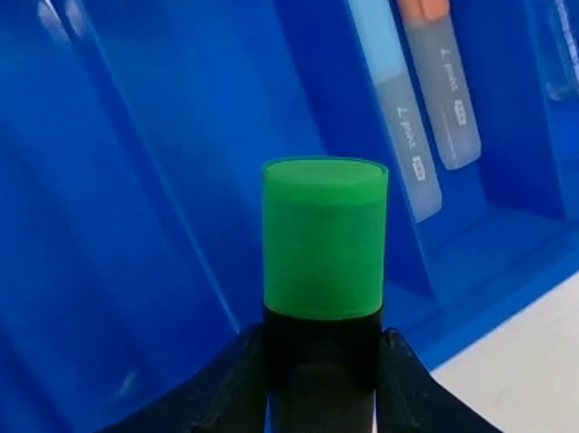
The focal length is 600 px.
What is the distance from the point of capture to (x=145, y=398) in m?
0.270

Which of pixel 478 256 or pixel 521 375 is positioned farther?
pixel 521 375

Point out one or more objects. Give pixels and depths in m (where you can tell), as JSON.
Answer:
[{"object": "blue divided tray", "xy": [25, 205], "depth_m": 0.239}, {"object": "small clear bottle", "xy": [567, 11]}, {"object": "green-capped highlighter", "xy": [324, 259], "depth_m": 0.123}, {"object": "orange marker", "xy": [436, 46], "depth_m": 0.279}, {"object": "light-blue marker", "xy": [390, 90]}]

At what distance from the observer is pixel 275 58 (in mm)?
264

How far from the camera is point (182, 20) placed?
9.72 inches

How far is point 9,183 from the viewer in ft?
0.772

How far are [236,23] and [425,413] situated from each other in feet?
0.672

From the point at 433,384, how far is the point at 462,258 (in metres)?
0.191

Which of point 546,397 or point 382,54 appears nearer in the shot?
point 382,54

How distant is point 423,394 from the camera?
0.095 meters

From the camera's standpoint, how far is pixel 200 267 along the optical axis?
0.711 feet

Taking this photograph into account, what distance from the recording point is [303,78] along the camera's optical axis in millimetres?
267

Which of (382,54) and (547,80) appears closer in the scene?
(382,54)

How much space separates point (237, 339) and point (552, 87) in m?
0.257

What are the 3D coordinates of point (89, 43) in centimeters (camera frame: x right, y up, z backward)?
(-6.3, 5.4, -20.0)

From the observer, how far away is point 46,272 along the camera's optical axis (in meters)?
0.245

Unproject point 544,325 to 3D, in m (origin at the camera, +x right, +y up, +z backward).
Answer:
(0.166, -0.071, -0.372)

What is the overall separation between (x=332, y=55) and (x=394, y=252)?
0.291 ft
